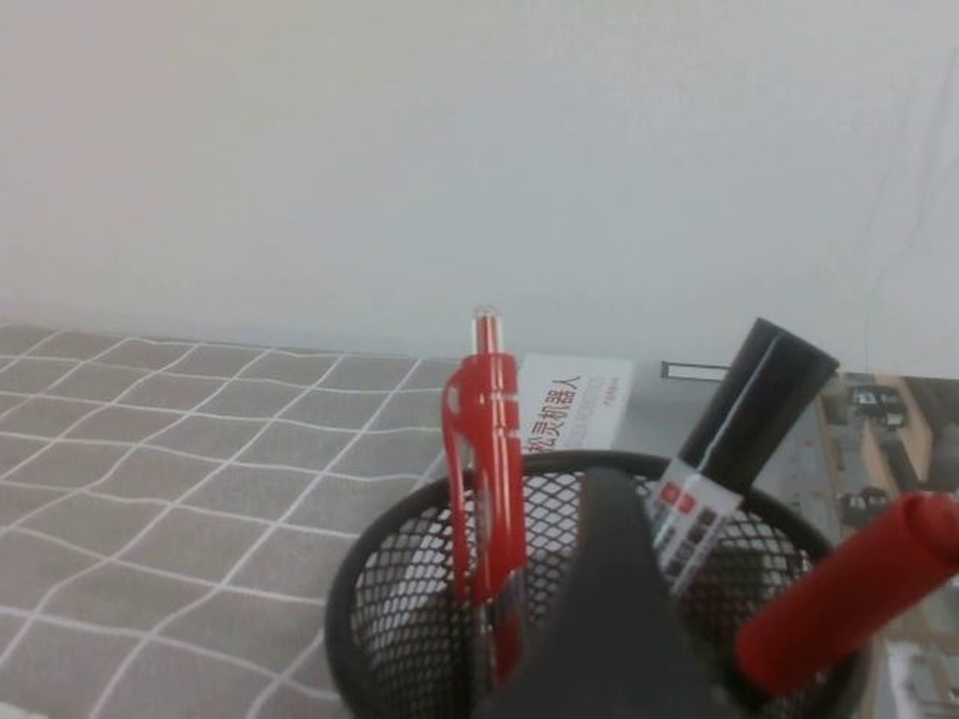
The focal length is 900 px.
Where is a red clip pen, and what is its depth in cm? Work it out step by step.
Position in the image: (481, 418)
Edge pixels: (451, 498), (521, 494)
Size in the image = sqrt((521 - 451)^2 + (498 - 494)^2) = 70 px
Actual size: about 1.5 cm
Distance from the camera = focal length * actual size / size in the image = 900 * 1.5 / 70 = 19.3 cm
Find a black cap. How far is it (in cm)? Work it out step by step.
Position in the image: (776, 373)
Edge pixels: (716, 481), (799, 339)
Size in the image = sqrt((799 - 716)^2 + (481 - 339)^2) = 164 px
Actual size: about 3.1 cm
Distance from the camera = focal length * actual size / size in the image = 900 * 3.1 / 164 = 17.0 cm
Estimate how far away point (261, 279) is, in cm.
53.5
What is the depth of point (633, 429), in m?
0.371
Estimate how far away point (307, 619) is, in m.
0.307
